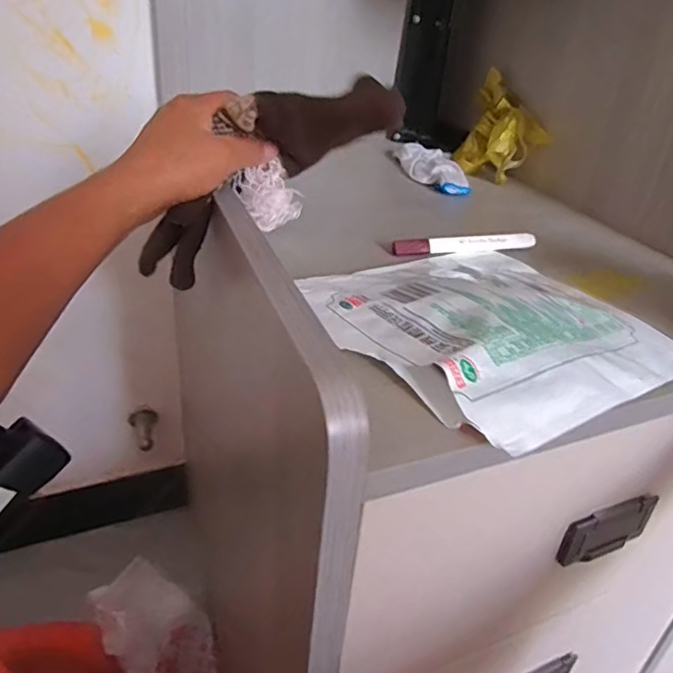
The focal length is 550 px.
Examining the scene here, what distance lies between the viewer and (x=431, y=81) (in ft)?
2.281

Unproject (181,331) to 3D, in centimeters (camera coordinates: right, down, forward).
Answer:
(-24.5, -1.0, 89.9)

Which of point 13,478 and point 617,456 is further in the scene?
point 617,456

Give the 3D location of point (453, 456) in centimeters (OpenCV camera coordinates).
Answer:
(5.4, 5.4, 25.1)

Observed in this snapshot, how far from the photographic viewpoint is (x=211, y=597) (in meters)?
0.861

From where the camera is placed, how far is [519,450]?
244mm

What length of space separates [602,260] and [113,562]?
85.6 cm

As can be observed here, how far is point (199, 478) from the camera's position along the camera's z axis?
976 mm

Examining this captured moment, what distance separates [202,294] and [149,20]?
1.308 ft

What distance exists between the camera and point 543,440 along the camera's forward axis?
25.0cm

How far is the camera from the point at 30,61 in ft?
2.010

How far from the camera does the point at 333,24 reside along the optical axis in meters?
0.657

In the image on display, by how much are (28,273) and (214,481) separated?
2.297ft

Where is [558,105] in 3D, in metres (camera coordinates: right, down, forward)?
(0.244, -0.254, 0.569)

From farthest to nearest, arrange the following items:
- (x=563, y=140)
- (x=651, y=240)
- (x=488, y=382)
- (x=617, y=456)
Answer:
(x=563, y=140)
(x=651, y=240)
(x=617, y=456)
(x=488, y=382)

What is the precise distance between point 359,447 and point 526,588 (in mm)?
217

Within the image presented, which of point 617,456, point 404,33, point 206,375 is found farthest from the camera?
point 206,375

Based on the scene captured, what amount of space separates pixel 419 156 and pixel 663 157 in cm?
26.4

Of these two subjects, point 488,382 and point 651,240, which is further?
point 651,240

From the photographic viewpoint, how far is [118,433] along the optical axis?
908 millimetres

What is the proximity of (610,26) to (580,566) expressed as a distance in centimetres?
48.0

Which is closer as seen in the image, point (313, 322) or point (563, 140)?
point (313, 322)

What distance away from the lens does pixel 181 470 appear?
3.277ft
